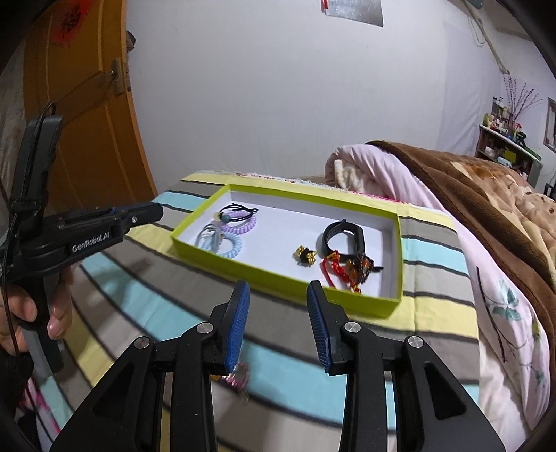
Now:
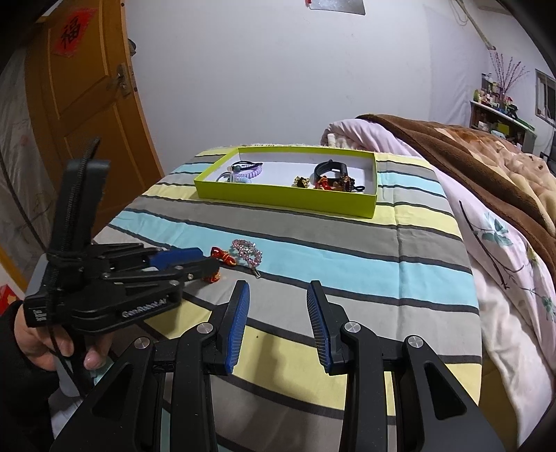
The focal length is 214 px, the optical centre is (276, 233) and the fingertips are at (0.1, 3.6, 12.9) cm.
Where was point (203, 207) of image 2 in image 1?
[180, 273]
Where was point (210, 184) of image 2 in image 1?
[189, 248]
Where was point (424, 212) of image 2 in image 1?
[446, 307]
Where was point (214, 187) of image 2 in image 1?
[194, 253]
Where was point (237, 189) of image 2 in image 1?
[222, 263]
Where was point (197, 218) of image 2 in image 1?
[174, 290]
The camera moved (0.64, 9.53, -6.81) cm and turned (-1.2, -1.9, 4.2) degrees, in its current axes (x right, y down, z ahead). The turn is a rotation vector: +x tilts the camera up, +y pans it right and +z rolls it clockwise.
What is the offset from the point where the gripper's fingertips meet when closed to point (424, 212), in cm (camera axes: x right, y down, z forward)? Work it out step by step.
Match in image 1: (446, 307)
Lens distortion: too large to triangulate
Estimated depth ~ 24.2 cm
Right of the camera ~ 20.2 cm
Down from the camera ~ -2.9 cm
From the fingertips = (right, down, depth) - fingertips = (20.2, -2.9, 24.2) - (0.1, 3.6, 12.9) = (20.1, -6.5, 11.3) cm
Is that point where the fingertips would close? no
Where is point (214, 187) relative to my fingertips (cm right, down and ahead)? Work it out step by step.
Match in image 1: (194, 253)
Lens distortion: small
With the camera's turn undone = (194, 253) rotated by (1.2, 1.9, -4.2) degrees = (204, 254)
Parallax in y = 254 - 187 = 67 px
Pixels from centre = 254 - 233 = 21 px
Depth = (focal length * move down - pixels from centre * move ahead) / parallax = (214 * 9.53 - 21 * (-6.81)) / 67 = (2039.42 - (-143.01)) / 67 = 2182.43 / 67 = 32.6 cm
Right of the camera ~ -9.8 cm
Down from the camera ~ -7.3 cm
From the fingertips = (right, down, depth) - fingertips = (-9.8, -7.3, 32.6) - (0.1, 3.6, 12.9) = (-9.9, -10.9, 19.7) cm
Is that point where the fingertips would close? no
